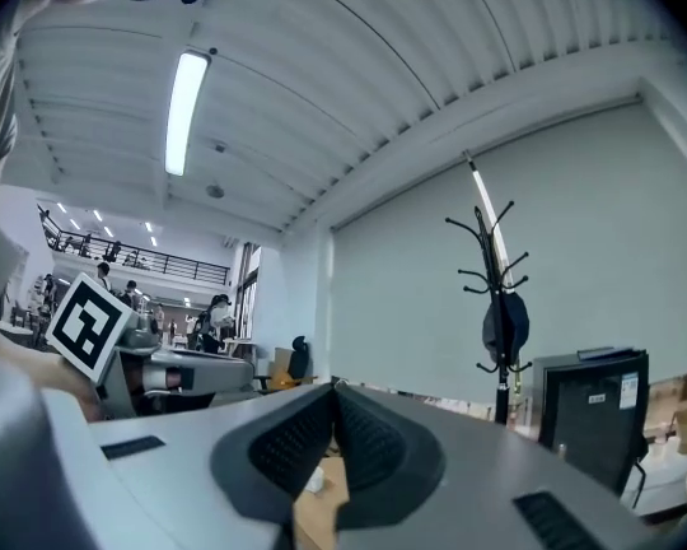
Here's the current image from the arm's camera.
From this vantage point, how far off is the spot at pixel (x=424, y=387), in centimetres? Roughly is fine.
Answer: 121 cm
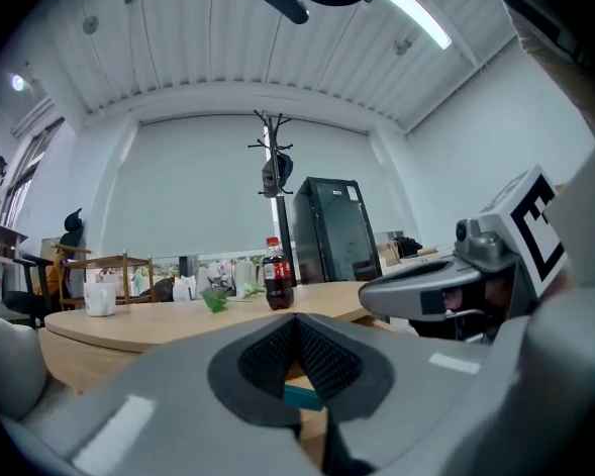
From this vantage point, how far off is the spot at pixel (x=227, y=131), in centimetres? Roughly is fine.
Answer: 150 cm
